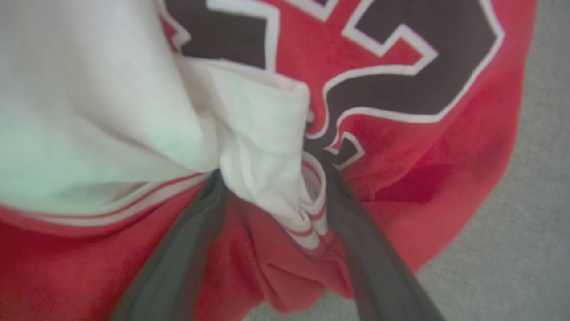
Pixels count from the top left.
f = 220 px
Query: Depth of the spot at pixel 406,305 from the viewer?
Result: Approx. 2.0 inches
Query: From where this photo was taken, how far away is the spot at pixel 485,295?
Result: Approx. 4.4 inches
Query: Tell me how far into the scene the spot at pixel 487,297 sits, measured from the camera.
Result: Approx. 4.4 inches
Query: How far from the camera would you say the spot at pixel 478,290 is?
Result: Approx. 4.3 inches
